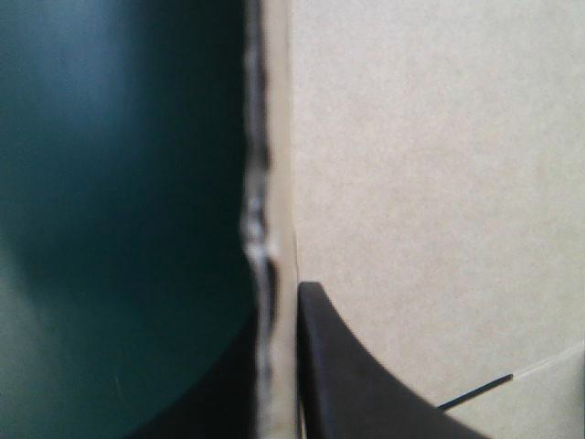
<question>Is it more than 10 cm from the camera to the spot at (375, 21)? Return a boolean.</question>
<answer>true</answer>
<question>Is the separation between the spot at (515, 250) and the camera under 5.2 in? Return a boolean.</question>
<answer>false</answer>
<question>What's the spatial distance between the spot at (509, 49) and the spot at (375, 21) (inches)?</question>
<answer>about 2.7 in</answer>
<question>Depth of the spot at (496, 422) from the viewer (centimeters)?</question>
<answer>about 23.1 cm</answer>
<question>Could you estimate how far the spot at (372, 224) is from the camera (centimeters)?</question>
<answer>about 18.9 cm</answer>
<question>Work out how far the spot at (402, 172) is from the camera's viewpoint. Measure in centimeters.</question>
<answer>about 19.0 cm</answer>
